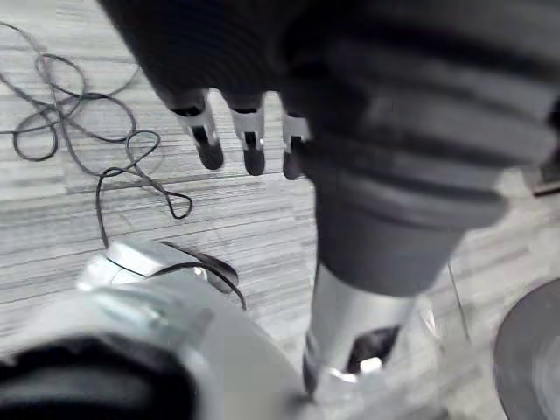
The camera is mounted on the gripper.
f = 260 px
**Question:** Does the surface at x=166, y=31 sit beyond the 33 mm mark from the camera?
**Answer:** yes

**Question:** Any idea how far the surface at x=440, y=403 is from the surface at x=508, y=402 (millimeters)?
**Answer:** 258 mm

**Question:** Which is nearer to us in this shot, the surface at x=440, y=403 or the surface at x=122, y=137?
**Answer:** the surface at x=122, y=137

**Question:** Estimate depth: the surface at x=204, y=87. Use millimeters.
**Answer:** 82 mm

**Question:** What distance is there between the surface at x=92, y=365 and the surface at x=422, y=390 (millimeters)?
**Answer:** 829 mm

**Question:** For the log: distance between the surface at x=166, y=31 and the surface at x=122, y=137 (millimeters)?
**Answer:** 597 mm

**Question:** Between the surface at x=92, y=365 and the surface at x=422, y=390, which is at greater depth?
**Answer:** the surface at x=422, y=390

